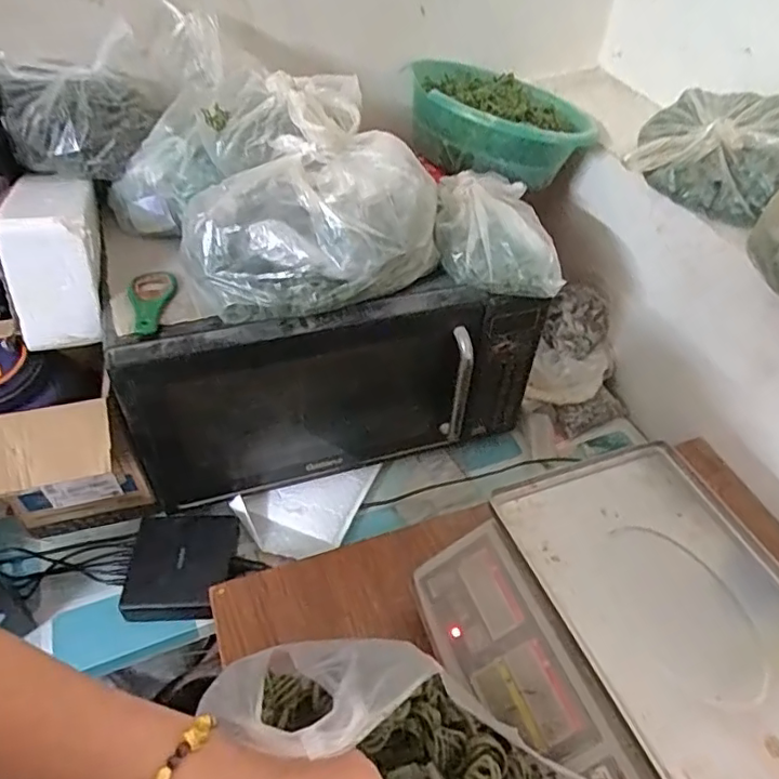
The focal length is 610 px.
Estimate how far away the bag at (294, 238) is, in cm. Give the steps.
Endpoints: (185, 268), (436, 189)
True span: about 24.7 cm
Span in the image = sqrt((436 - 185)^2 + (268 - 189)^2) = 263 px
Distance = focal length * true span / span in the image = 610 * 24.7 / 263 = 57.3 cm
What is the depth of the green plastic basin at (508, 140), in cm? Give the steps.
Endpoints: (412, 98), (597, 144)
True span: about 24.8 cm
Span in the image = sqrt((597 - 412)^2 + (144 - 98)^2) = 191 px
Distance = focal length * true span / span in the image = 610 * 24.8 / 191 = 79.2 cm
